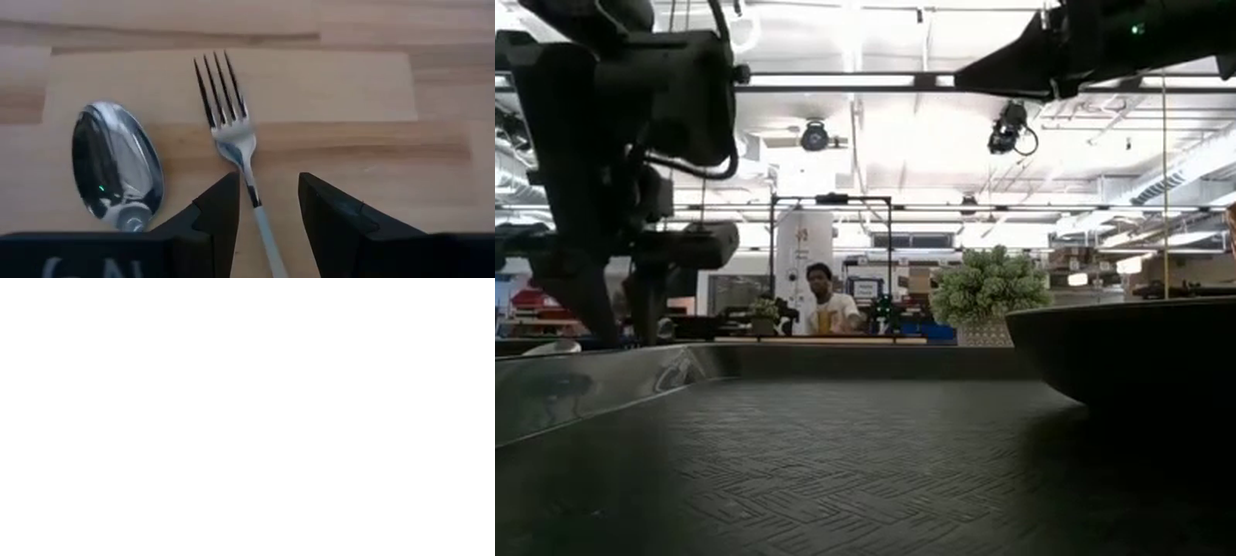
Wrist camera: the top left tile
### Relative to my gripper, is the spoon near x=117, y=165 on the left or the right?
Left.

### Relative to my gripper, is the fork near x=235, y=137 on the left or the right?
Left.

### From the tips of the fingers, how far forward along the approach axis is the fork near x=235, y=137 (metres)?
0.02m.

